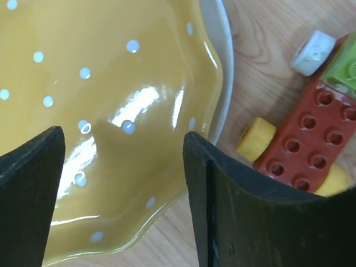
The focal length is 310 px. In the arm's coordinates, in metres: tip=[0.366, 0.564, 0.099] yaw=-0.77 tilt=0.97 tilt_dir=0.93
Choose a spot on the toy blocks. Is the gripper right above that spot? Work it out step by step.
Toy blocks: at (348, 102)
Where the gripper would land: (133, 132)
Offset right in the image ≈ 0.119 m
Offset up in the image ≈ 0.017 m
Image right, in the arm's axes = (cos(yaw), sin(yaw)) = (cos(-0.77), sin(-0.77)) = (0.718, -0.696)
Image up, in the arm's axes = (-sin(yaw), cos(yaw)) = (0.696, 0.718)
Move = offset right × image right + offset up × image up = 0.119 × (0.718, -0.696) + 0.017 × (0.696, 0.718) = (0.097, -0.071) m
Goal = tip + move = (0.366, 0.564) + (0.097, -0.071) = (0.463, 0.493) m
Distance to move = √(0.097² + (-0.071)²) = 0.120 m
Lined up (within 0.02 m)? 0.120 ≥ 0.02, so no
